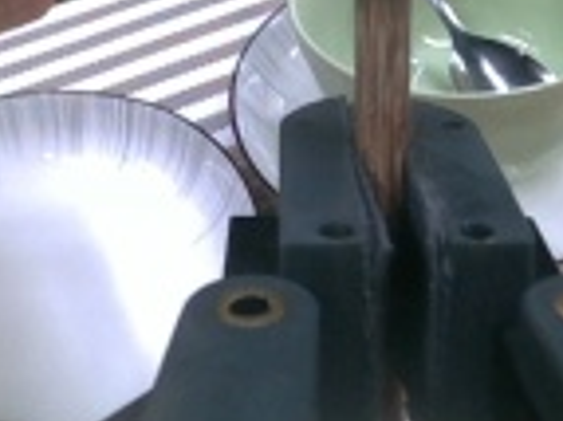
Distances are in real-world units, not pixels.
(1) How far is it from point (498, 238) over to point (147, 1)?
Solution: roughly 38.1 cm
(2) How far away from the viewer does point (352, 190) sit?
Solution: 8.8 cm from the camera.
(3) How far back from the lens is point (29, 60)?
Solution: Roughly 40.4 cm.
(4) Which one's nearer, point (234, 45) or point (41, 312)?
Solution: Point (41, 312) is closest.
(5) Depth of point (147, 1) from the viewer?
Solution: Roughly 43.2 cm from the viewpoint.
